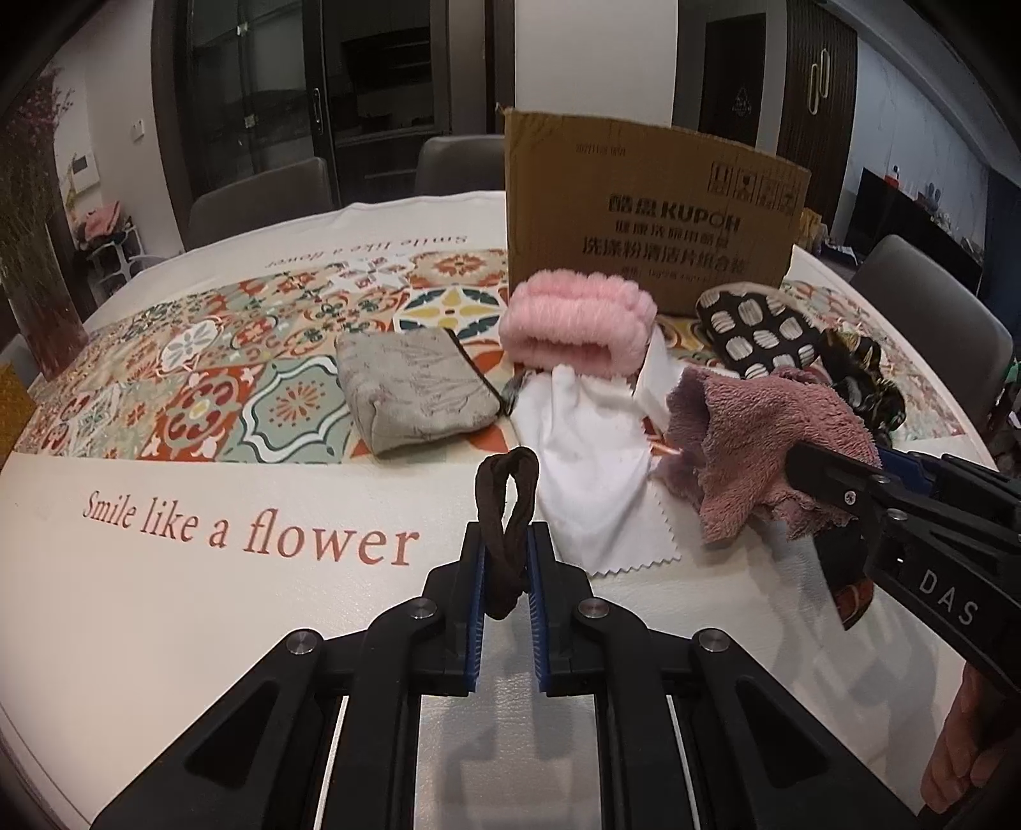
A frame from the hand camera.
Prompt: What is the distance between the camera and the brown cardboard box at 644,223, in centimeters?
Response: It's about 23.2 cm away.

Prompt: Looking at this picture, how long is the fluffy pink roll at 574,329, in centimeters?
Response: close to 8.6 cm

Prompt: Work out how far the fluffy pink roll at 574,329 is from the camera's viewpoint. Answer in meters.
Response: I'd estimate 0.208 m.

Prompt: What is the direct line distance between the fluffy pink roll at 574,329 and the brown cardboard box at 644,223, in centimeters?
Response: Estimated: 10.9 cm.

